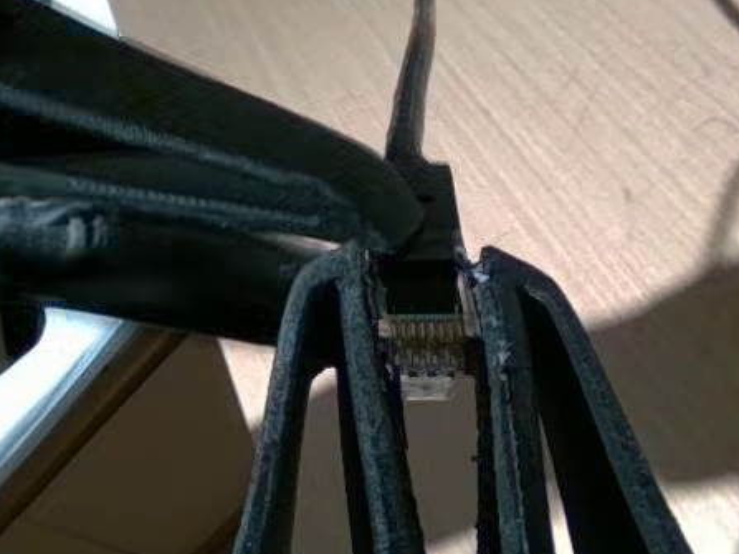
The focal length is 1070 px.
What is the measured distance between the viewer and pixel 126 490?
1280 mm

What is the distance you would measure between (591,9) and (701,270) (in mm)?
168

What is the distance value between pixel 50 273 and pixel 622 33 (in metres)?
0.411

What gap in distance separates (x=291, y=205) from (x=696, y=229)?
33.7 cm

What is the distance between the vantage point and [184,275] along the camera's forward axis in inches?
5.49

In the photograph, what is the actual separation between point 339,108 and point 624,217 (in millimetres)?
227

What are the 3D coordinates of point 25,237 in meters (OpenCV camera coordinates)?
(-0.047, -0.005, 0.145)

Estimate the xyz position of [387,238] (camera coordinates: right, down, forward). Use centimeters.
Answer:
(0.2, -0.4, 12.4)

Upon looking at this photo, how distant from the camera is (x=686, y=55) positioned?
474mm

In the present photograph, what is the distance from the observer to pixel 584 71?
0.514 m

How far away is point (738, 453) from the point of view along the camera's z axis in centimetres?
37.8

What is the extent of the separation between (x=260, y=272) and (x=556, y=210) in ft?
1.201

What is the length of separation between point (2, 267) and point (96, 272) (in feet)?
0.052

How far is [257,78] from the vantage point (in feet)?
2.341

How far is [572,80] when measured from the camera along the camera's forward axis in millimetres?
516

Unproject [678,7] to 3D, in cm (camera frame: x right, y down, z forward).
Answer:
(13.8, -12.1, 49.0)

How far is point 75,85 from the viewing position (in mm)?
133

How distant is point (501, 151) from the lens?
0.528 metres
